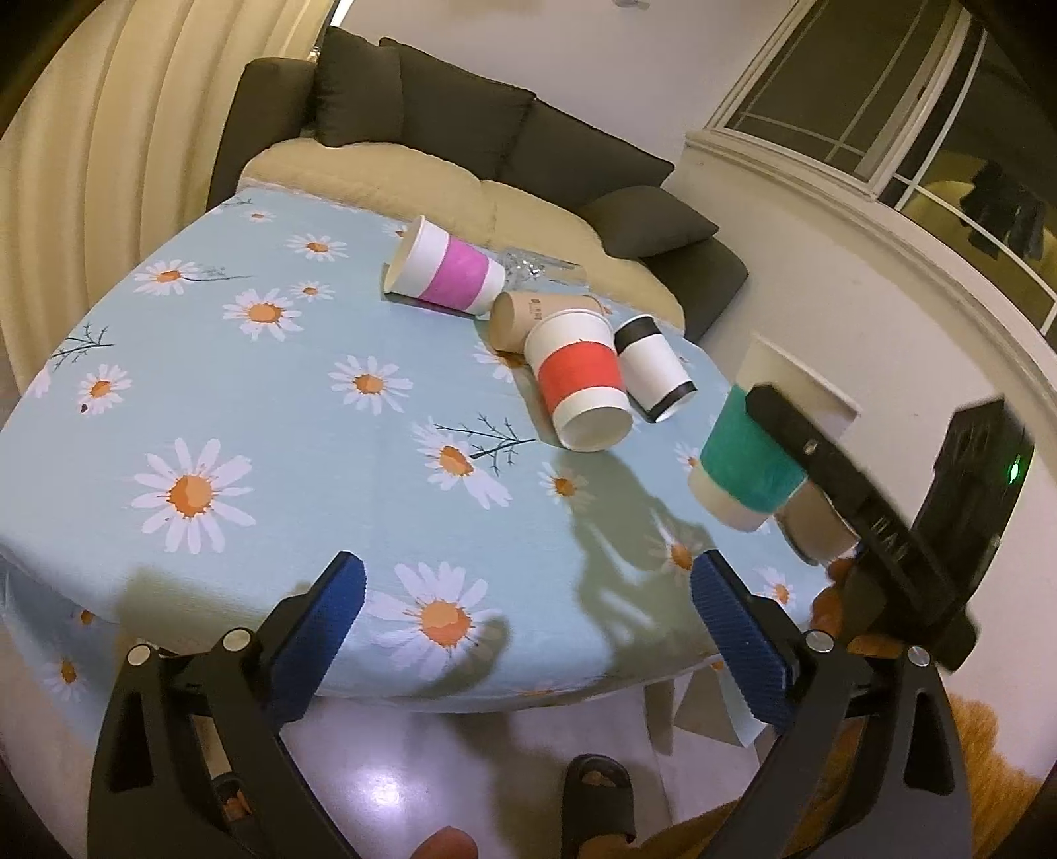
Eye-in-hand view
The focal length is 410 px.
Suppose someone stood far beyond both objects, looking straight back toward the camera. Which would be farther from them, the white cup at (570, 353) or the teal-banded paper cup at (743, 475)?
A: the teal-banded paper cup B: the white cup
A
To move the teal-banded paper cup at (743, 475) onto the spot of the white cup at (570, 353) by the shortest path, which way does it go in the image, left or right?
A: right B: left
B
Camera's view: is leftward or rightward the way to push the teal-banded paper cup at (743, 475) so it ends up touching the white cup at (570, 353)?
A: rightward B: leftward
B
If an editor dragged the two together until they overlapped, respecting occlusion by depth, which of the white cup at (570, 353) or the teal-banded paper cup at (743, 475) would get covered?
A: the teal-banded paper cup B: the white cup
B
